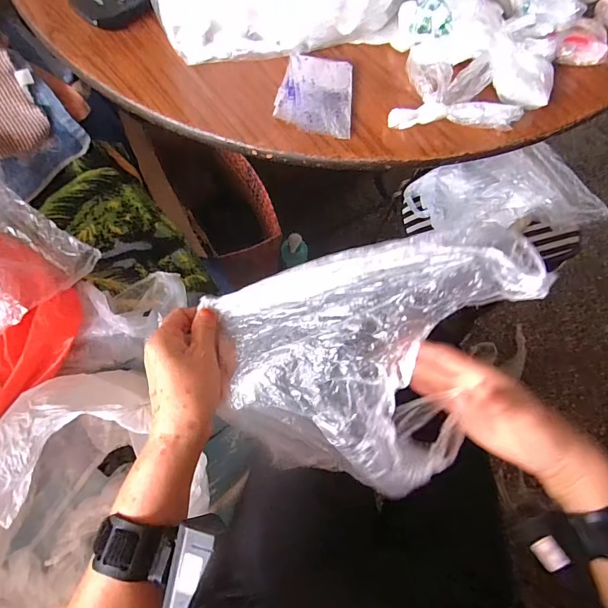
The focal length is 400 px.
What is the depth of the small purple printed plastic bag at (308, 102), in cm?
38.6
